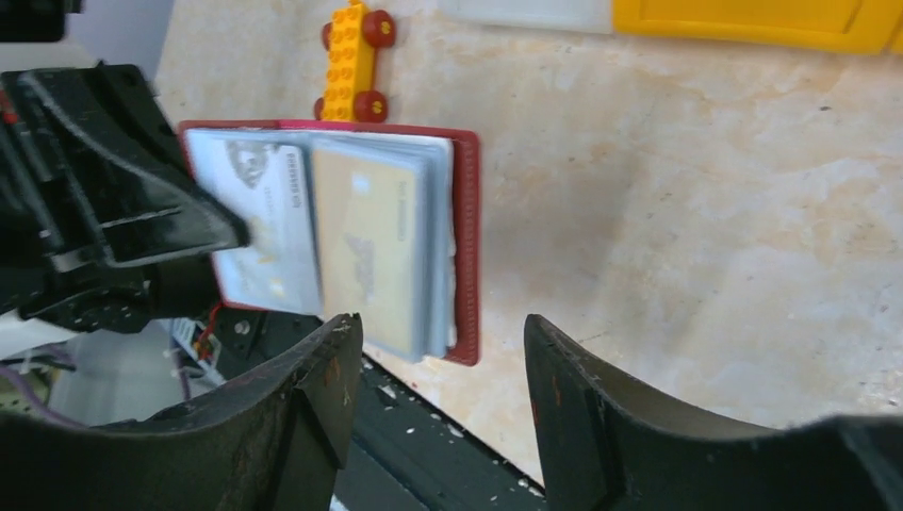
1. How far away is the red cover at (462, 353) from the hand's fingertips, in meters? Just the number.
0.053
